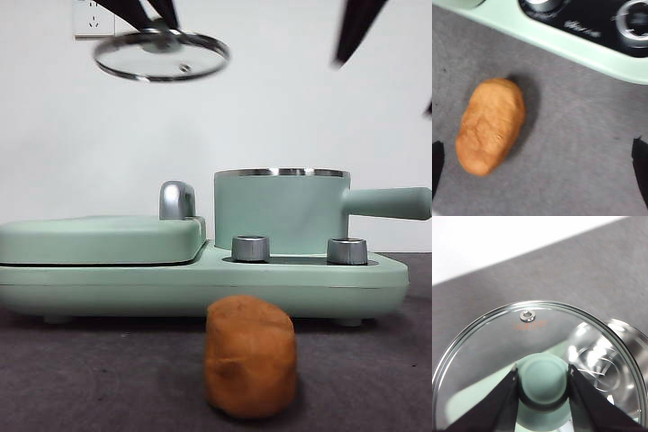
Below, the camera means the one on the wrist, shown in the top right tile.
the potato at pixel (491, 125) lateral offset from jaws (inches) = left by 1.7
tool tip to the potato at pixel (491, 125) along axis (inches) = 5.0
